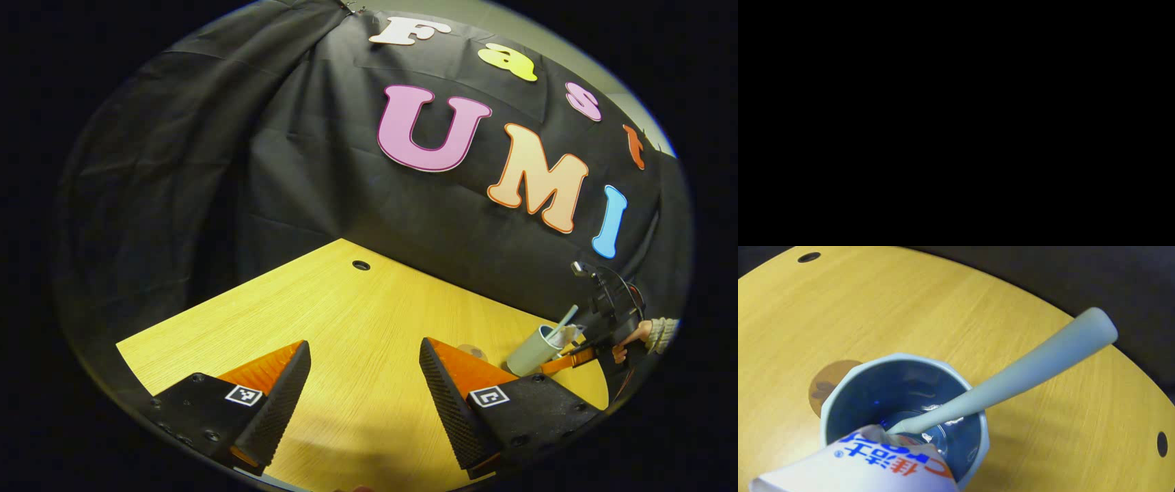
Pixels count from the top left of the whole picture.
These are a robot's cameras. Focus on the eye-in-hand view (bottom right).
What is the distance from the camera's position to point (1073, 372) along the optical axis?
0.312 meters

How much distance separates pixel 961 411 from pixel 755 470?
23.9cm

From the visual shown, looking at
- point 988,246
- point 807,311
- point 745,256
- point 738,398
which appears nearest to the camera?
point 738,398

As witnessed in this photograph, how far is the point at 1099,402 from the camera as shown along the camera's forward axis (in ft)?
0.958

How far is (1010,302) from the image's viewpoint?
0.375 m

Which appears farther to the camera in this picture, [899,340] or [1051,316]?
[1051,316]

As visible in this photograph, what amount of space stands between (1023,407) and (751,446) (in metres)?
0.324

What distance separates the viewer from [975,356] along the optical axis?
0.290 metres

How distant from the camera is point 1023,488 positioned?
0.204 m

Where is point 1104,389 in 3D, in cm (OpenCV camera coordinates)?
(24.1, 2.6, 31.0)

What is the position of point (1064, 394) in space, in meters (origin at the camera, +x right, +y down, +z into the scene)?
(0.149, 0.033, 0.286)

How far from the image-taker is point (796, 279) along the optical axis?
336 mm

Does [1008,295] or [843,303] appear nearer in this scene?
[843,303]

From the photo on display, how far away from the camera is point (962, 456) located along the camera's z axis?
4.19 inches

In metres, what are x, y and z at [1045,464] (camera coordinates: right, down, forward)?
(0.106, 0.114, 0.224)

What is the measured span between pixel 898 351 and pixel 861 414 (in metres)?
0.164

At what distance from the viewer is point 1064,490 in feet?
0.684

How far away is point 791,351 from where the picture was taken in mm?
244

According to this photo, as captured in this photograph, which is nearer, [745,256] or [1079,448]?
[1079,448]

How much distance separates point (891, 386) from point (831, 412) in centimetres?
4.2

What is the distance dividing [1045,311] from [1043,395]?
7.74 inches

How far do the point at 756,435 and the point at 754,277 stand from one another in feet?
1.403

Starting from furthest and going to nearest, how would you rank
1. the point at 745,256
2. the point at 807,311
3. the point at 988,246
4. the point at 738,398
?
the point at 745,256 > the point at 988,246 > the point at 807,311 > the point at 738,398
